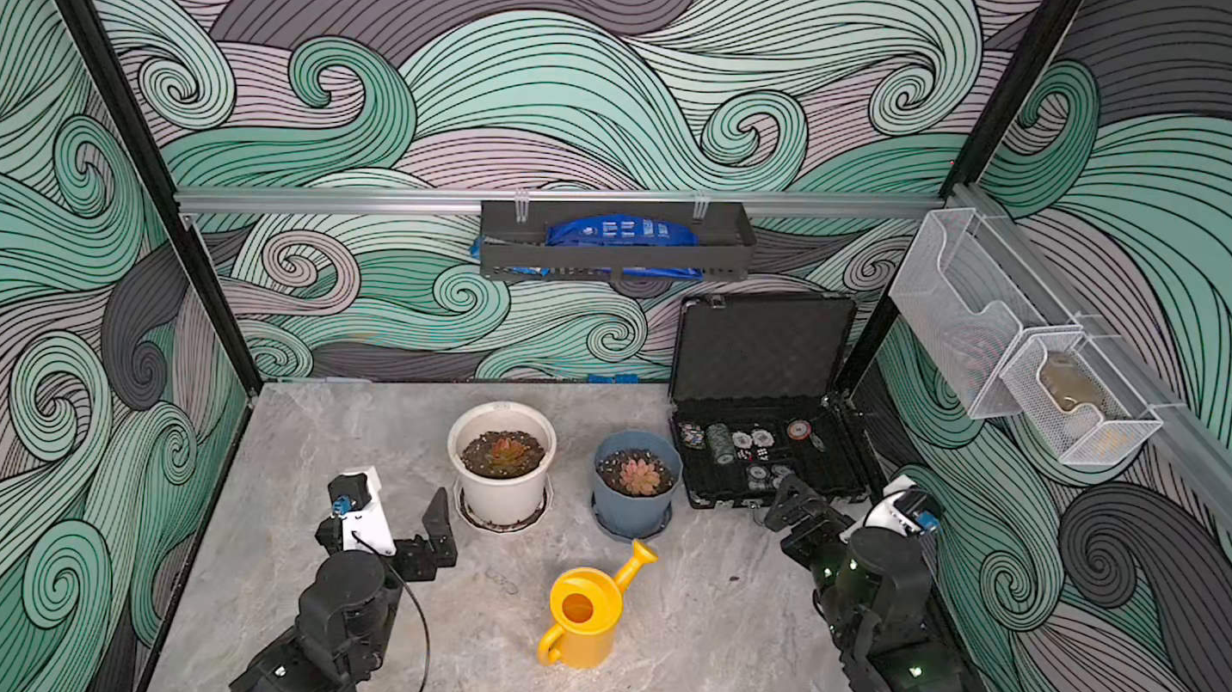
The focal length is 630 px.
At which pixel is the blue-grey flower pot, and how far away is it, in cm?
(637, 517), 96.8 cm
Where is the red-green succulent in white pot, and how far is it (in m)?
(495, 454), 0.979 m
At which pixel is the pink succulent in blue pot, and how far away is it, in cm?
(638, 477), 95.8 cm
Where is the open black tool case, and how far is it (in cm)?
(755, 377), 112.3 cm
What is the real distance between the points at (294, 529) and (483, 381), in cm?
45.9
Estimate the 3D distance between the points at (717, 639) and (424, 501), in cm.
50.7
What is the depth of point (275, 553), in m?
0.994
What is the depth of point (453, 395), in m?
1.220
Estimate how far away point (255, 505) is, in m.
1.046
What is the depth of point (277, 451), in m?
1.131
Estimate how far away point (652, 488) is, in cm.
96.4
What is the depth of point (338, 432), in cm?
115.8
